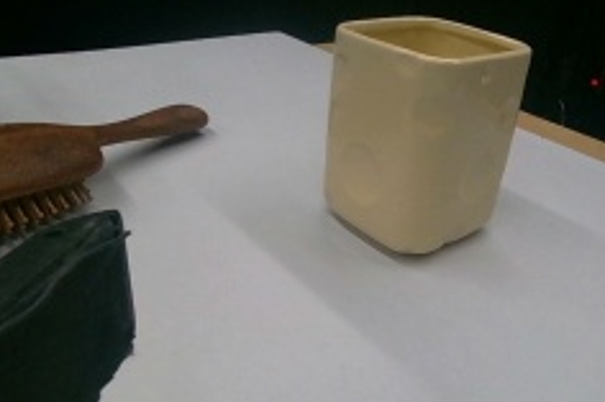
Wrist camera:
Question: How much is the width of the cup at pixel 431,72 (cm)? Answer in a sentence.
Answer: The estimated width of the cup at pixel 431,72 is 9.4 cm.

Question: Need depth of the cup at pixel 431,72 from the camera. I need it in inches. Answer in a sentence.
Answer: From where the picture was taken, the cup at pixel 431,72 is about 9.7 in away.

